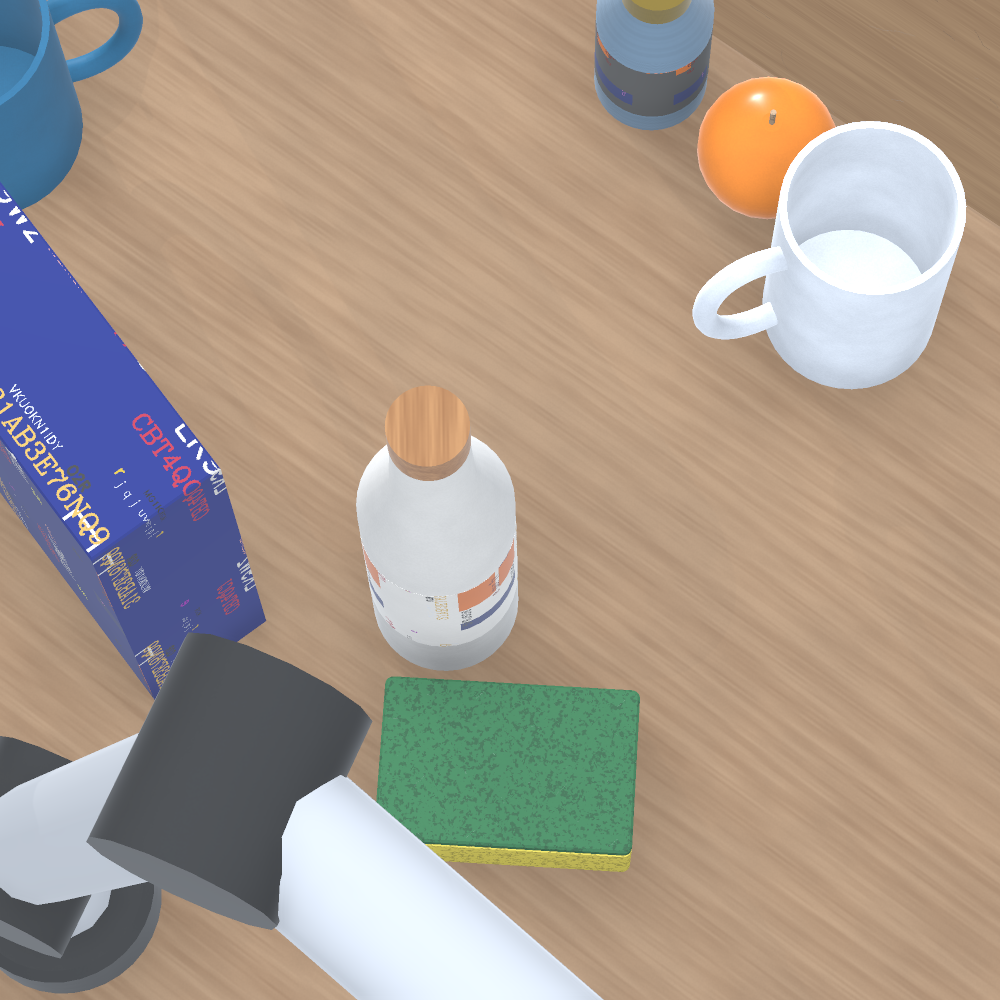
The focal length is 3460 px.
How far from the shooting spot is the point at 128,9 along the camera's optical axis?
1.437 metres

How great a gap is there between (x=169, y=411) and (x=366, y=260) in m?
0.258

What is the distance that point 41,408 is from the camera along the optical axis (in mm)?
1239

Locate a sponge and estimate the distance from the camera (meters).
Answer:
(512, 771), 1.371 meters

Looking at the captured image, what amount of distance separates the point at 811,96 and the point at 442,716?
1.005 feet

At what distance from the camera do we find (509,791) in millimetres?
1368

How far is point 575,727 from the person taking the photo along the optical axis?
4.513ft

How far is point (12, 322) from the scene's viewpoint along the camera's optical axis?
4.098ft

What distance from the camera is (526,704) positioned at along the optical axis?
1.378 meters

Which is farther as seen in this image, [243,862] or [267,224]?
[267,224]

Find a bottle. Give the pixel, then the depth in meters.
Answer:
(439,535), 1.271 meters

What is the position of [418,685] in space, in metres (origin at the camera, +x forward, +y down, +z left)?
(1.381, 0.074, 0.033)

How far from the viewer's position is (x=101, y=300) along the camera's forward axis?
58.07 inches

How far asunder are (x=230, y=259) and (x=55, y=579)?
15.8cm

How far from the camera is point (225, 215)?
1486 millimetres

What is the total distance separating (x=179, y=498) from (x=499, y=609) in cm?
18.9

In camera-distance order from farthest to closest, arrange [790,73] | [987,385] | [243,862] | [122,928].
[790,73] > [987,385] > [122,928] > [243,862]

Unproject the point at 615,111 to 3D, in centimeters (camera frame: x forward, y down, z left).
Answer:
(148.9, -16.7, -5.0)
